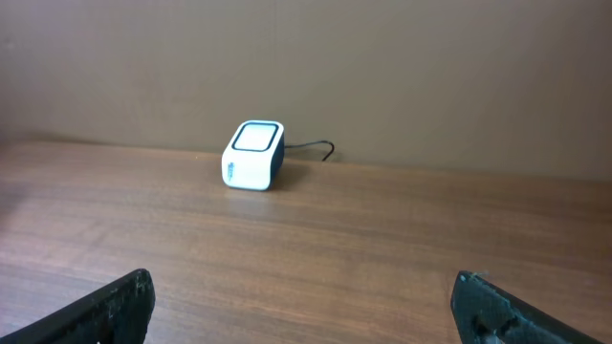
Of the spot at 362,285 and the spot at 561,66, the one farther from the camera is the spot at 561,66.
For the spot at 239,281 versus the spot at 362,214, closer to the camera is the spot at 239,281.
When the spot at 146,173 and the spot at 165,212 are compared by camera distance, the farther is the spot at 146,173.
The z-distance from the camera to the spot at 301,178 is 570 millimetres.
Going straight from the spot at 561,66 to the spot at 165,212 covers 658 millimetres.
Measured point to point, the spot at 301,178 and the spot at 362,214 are 153 millimetres apart.
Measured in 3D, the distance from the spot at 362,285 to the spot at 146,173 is 472 millimetres.
